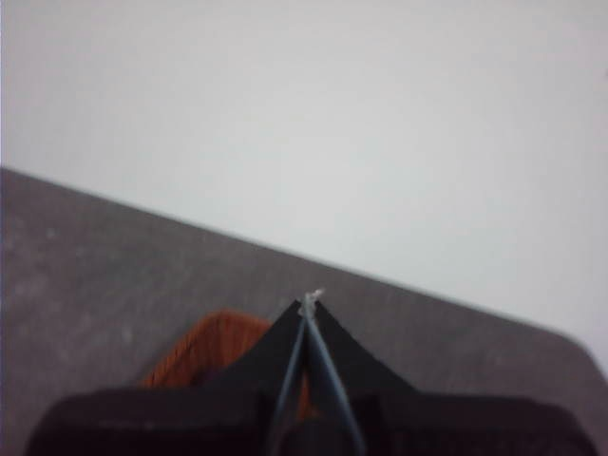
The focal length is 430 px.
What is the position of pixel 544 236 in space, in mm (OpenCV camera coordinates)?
(409, 17, 755)

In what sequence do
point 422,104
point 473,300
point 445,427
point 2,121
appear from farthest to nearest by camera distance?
point 2,121
point 473,300
point 422,104
point 445,427

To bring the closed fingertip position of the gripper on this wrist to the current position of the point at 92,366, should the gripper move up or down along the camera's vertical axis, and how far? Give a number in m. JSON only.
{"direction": "down", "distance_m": 0.133}

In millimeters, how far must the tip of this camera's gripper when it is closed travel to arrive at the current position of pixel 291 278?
641

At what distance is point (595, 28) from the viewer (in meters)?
0.626

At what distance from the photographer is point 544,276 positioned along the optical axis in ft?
2.565

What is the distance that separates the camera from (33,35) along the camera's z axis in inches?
31.60

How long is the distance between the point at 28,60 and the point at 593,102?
999 millimetres

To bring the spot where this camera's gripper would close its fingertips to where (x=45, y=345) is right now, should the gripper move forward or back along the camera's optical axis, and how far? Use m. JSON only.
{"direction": "forward", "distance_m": 0.367}

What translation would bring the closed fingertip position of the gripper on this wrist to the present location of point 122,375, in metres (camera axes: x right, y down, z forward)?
(-0.214, 0.143, 0.353)

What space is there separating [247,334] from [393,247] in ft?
1.275

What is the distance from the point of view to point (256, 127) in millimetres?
786

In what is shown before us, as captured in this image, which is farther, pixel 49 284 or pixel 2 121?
pixel 2 121

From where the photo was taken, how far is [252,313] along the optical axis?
2.136 ft

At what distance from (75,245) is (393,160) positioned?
1.825ft

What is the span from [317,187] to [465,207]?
268 mm

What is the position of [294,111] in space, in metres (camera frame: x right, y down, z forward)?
(-0.031, -0.205, 0.761)

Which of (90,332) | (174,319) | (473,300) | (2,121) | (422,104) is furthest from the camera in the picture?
(2,121)

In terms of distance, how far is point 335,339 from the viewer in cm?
10.0

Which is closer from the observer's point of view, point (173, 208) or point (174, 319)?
point (174, 319)

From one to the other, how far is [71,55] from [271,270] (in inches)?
21.56

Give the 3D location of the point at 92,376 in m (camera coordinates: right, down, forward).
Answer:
(-0.242, 0.166, 0.476)

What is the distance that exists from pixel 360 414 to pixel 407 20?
0.717 metres

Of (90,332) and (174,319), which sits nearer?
(90,332)

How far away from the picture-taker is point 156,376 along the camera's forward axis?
420 millimetres

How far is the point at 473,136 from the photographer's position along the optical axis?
2.352 ft

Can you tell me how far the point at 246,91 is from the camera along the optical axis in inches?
30.11
